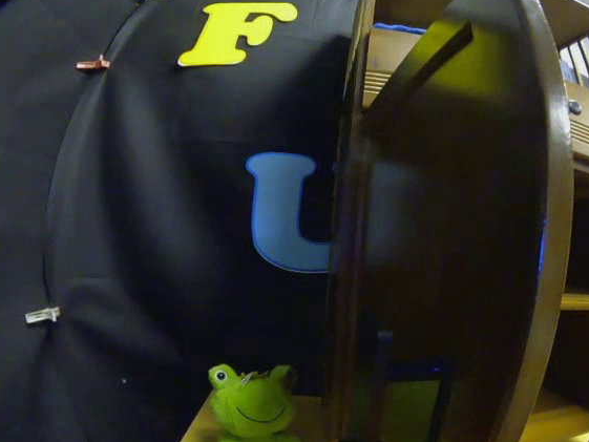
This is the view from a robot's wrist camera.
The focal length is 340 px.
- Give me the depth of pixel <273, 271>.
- approx. 29.2 inches
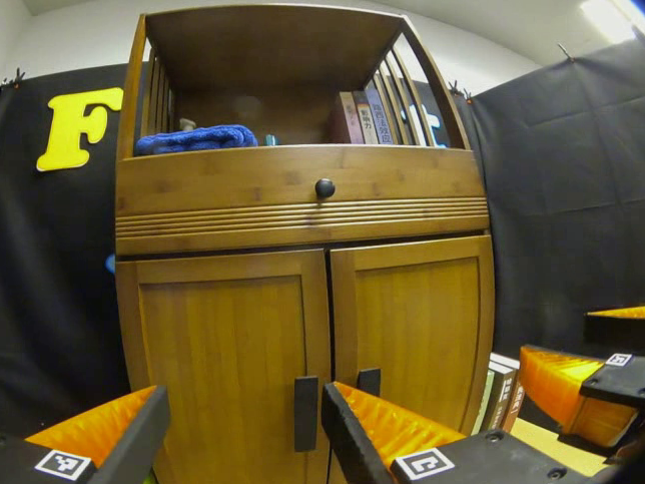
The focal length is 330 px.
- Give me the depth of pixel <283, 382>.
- approx. 15.1 inches
